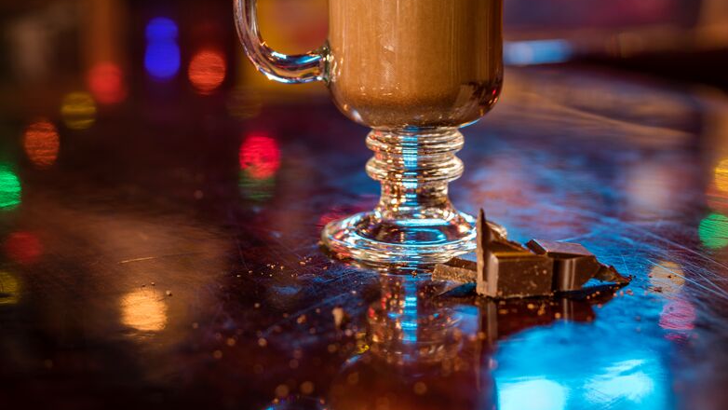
**Question:** distance camera the glass mug located at x=401, y=22
A. 130.2 cm
B. 34.8 cm
C. 67.3 cm
**Answer:** C

**Question:** is the chocolate piece on counter located at x=508, y=266 further away than 50 cm from cam
A. Yes
B. No
**Answer:** A

**Question:** Under 100 cm from the camera, the spot at x=424, y=57?
A. Yes
B. No
**Answer:** A

**Question:** How far off is the spot at x=450, y=57 from whoever took this picture?
A. 143.9 cm
B. 67.3 cm
C. 307.6 cm
**Answer:** B

**Question:** Would you say the spot at x=393, y=125 sits under 40 cm away from the camera?
A. No
B. Yes
**Answer:** A

**Question:** If I'm looking through this camera, how far away is the spot at x=407, y=16?
A. 67.2 cm
B. 144.6 cm
**Answer:** A

